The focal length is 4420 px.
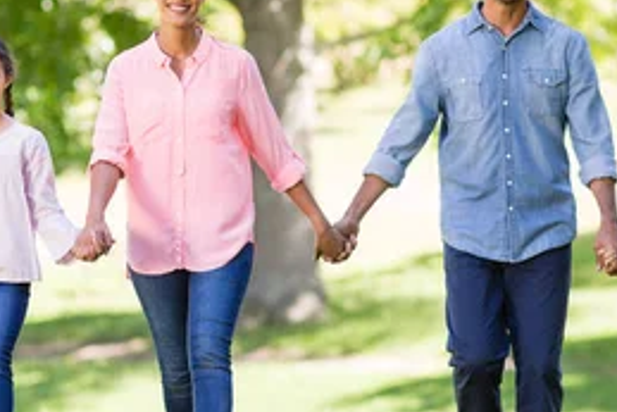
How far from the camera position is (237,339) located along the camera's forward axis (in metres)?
50.7

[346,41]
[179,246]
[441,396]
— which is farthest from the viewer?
[346,41]

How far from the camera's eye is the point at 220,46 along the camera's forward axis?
17.2 meters

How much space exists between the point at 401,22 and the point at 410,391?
4566 millimetres

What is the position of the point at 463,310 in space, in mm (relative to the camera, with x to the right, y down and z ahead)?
(603, 409, 17219)

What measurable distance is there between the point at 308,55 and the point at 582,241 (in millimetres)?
19958

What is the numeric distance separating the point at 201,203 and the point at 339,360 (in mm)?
32166

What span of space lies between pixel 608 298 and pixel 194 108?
1567 inches

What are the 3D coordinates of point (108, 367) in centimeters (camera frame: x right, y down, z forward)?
(-221, 179, 4886)

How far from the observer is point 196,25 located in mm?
17136

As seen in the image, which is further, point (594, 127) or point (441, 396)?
point (441, 396)

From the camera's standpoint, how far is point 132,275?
17.1 metres

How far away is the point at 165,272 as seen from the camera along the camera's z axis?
16.9 meters

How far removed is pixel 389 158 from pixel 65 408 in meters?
26.5

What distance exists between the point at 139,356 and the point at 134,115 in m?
34.7

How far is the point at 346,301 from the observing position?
56412 millimetres

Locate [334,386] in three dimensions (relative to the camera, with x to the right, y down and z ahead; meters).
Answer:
(0.27, 1.84, 44.94)

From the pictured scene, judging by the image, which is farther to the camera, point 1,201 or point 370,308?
point 370,308

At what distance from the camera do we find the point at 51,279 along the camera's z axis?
68040mm

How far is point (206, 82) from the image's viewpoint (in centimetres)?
1698

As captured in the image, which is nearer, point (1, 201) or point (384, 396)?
point (1, 201)

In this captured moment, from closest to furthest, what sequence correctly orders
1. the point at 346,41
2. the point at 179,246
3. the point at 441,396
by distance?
the point at 179,246 < the point at 441,396 < the point at 346,41

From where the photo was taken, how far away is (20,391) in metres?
46.2
